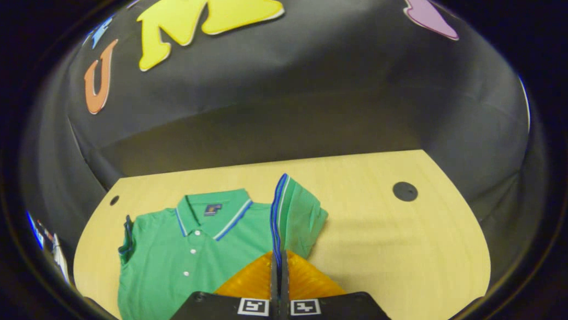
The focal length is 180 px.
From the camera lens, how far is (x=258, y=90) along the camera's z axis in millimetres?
284

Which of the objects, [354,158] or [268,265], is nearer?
[268,265]

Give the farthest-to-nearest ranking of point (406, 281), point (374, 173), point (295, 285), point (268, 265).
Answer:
point (374, 173)
point (406, 281)
point (268, 265)
point (295, 285)

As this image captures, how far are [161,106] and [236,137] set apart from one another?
201mm

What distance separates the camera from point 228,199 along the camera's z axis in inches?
12.93

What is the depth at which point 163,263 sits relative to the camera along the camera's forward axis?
0.640ft

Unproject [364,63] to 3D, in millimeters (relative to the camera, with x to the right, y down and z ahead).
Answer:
(134, -188, 230)

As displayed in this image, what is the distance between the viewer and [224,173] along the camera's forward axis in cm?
41.9

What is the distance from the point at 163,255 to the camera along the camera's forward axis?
213 millimetres

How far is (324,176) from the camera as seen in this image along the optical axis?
0.358 meters

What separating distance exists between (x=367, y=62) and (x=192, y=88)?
0.319 m

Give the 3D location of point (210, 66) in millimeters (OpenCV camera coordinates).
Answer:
(-129, -193, 252)

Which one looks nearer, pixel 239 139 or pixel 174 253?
pixel 174 253

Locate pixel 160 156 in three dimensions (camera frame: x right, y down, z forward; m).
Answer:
(-0.358, -0.021, 0.415)

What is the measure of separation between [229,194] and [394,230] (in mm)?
316

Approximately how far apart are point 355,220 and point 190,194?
0.353m

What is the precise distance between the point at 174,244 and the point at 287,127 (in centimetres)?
33.8

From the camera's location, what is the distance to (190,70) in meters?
0.256

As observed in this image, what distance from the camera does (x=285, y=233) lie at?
0.489 feet

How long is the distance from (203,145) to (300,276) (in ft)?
1.253

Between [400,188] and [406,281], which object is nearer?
[406,281]

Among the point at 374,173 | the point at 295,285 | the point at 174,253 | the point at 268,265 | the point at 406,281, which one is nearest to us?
the point at 295,285

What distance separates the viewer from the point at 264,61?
9.61 inches
